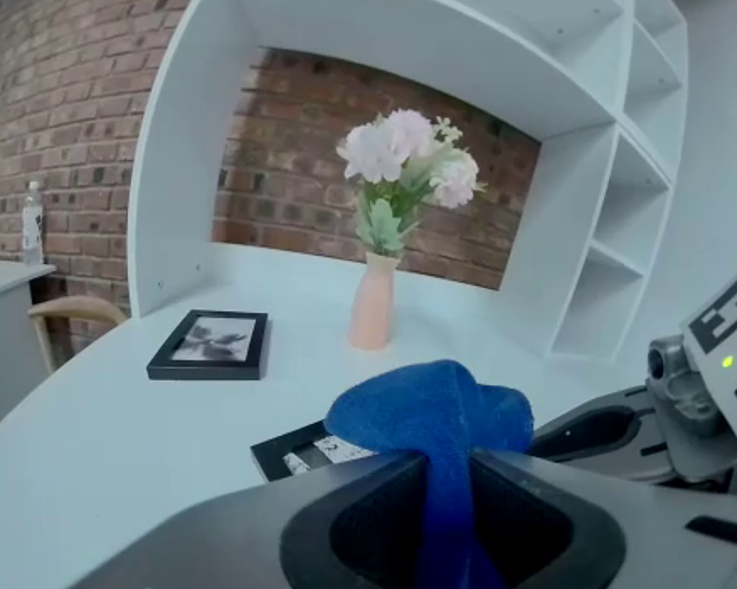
**What's the z-distance of the point at [507, 468] from the camera (mm)?**
69

**I need the actual distance from the point at [448, 241] to the white insert located at [332, 451], not the on-screen one. In mm, please.**
599

**Does the white insert located at [332, 451] lie beyond 100 millimeters of the camera? Return a boolean.**
true

**is the point at [249, 435] further away than 98 millimeters from cam
Return a boolean.**
true

**Depth of the point at [429, 138] from the viewer (mm)?**
234

**How far away from the viewer does the point at [483, 347] sit (mm)?**
421

**is the point at [589, 337] further away than 300 millimeters from cam
Return a boolean.**
true

**How far does the camera sit from the point at [418, 265] (mm)?**
662

